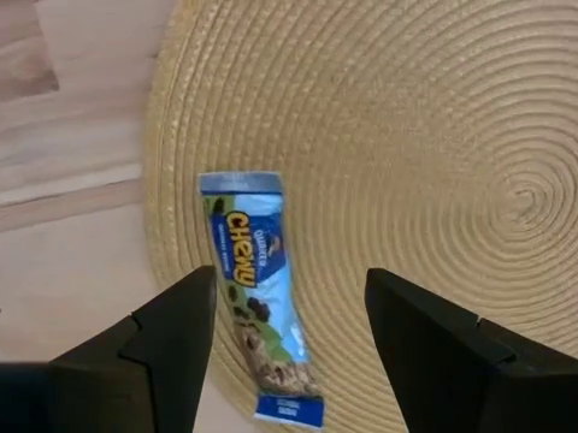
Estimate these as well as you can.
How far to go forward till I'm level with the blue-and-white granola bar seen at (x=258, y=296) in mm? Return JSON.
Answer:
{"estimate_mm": 68}
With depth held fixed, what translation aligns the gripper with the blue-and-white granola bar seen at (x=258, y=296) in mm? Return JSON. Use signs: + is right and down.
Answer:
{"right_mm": -13, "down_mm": 43}
